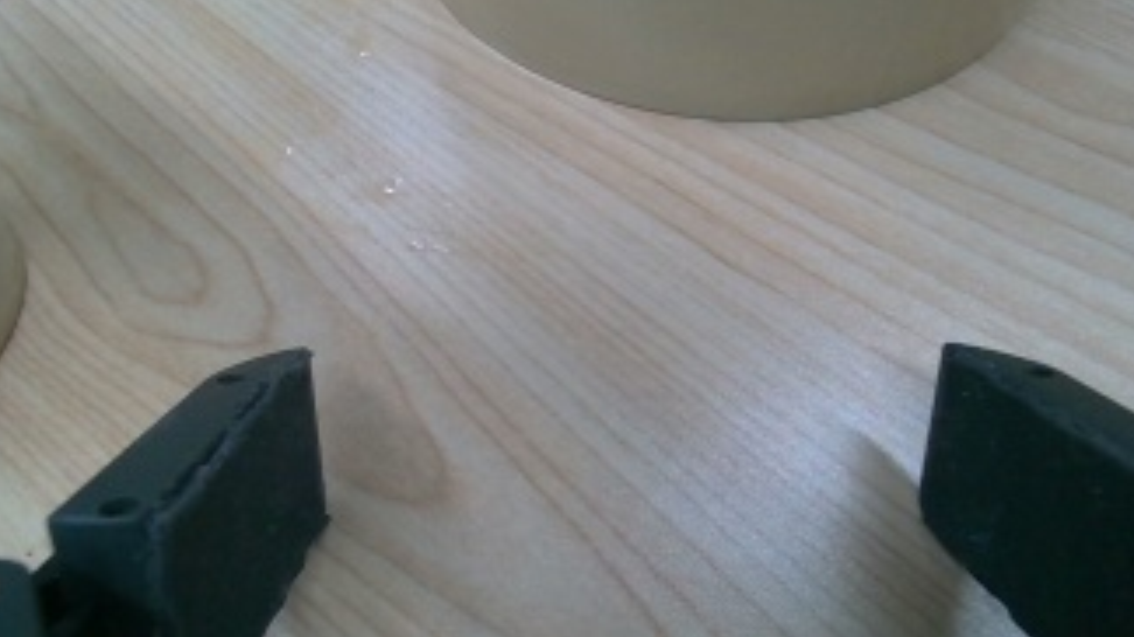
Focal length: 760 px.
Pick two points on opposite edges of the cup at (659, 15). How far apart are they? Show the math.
Real size ~ 10.1 cm
Opposite edges: (456, 15), (1016, 15)
Size in the image = 1016 - 456 = 560 px
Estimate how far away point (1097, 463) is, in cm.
6.2
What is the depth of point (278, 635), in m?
0.093
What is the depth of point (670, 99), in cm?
13.1
